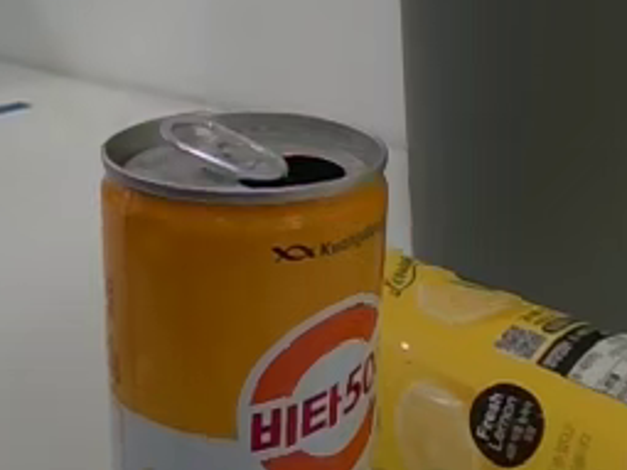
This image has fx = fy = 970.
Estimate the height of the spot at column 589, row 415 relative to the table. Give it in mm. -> about 57 millimetres
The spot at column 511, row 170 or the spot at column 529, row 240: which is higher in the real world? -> the spot at column 511, row 170
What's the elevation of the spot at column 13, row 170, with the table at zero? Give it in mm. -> about 0 millimetres
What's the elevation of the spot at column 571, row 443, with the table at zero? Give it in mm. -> about 51 millimetres
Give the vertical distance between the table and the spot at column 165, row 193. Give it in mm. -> about 133 millimetres
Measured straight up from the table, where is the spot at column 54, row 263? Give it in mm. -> about 0 millimetres
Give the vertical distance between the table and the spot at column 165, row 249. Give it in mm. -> about 124 millimetres
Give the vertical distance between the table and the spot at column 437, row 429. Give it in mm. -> about 38 millimetres
